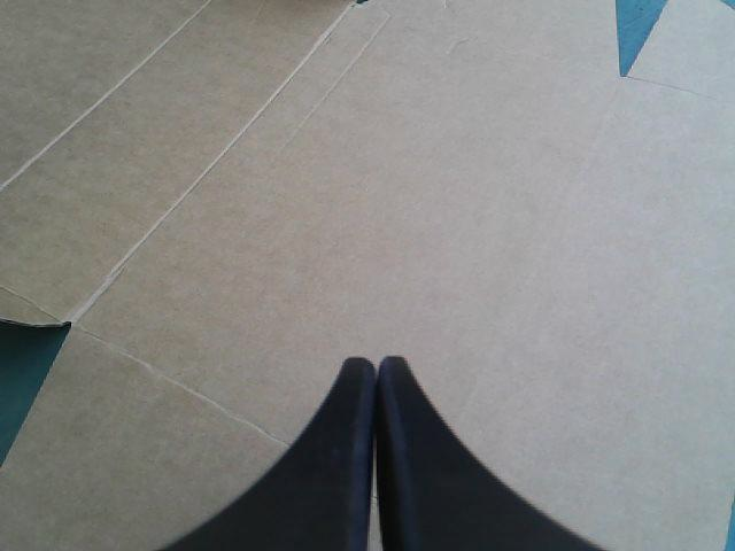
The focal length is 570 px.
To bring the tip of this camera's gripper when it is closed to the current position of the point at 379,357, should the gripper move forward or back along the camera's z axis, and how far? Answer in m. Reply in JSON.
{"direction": "forward", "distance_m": 0.131}

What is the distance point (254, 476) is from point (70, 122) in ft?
0.803

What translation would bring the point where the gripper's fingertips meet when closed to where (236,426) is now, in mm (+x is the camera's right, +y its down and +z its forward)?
(-56, 43, 118)

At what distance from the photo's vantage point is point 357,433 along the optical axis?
0.287 ft

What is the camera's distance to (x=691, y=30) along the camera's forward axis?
1.185ft

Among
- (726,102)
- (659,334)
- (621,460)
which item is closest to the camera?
(621,460)

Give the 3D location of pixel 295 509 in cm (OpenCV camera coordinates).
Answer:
(-0.8, 3.1, 6.7)

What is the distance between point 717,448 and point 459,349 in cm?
10.6

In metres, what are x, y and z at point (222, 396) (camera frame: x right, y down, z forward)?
(-0.063, 0.064, 0.247)

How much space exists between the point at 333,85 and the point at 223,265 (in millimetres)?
139

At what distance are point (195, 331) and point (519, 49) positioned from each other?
0.851 feet

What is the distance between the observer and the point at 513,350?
252 mm

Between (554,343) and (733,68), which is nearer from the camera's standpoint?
(554,343)

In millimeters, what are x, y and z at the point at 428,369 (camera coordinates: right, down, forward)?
(27, 53, 249)

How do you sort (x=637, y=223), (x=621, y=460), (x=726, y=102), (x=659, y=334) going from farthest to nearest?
(x=726, y=102) → (x=637, y=223) → (x=659, y=334) → (x=621, y=460)

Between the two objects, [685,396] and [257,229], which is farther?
[257,229]

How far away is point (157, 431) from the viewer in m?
0.241

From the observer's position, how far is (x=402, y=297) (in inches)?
10.60

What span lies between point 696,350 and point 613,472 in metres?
0.068

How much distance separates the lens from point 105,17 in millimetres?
401

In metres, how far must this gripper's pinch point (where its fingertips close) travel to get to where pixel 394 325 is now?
0.140

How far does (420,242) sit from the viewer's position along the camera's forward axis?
28.5 cm

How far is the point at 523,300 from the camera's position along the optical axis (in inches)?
10.44

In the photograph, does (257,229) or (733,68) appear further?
(733,68)

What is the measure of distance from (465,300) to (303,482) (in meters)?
0.201

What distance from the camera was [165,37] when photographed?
15.19 inches

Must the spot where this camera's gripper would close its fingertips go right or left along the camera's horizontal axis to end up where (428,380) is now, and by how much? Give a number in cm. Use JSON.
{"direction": "right", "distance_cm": 2.6}
